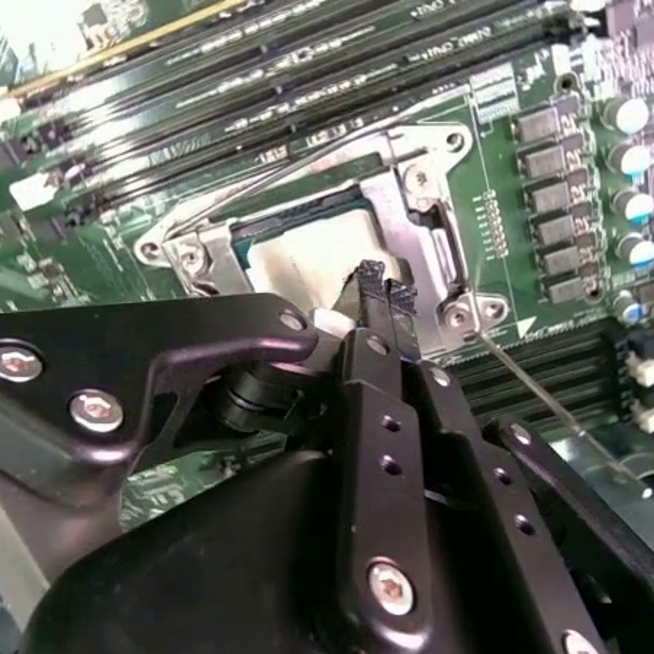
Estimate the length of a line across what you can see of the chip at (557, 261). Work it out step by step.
Real size ≈ 1.1 cm
Edge pixels: (544, 265), (579, 257)
Size in the image = √((579 - 544)² + (265 - 257)²) = 36 px
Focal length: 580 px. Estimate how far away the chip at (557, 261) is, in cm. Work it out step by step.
Distance = focal length × real size / size in the image = 580 × 1.1 / 36 = 17.7 cm
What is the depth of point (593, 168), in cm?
16.4
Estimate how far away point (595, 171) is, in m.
0.164
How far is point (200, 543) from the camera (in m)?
0.065
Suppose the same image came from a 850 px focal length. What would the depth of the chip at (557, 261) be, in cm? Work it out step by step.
Distance = focal length × real size / size in the image = 850 × 1.1 / 36 = 26.0 cm
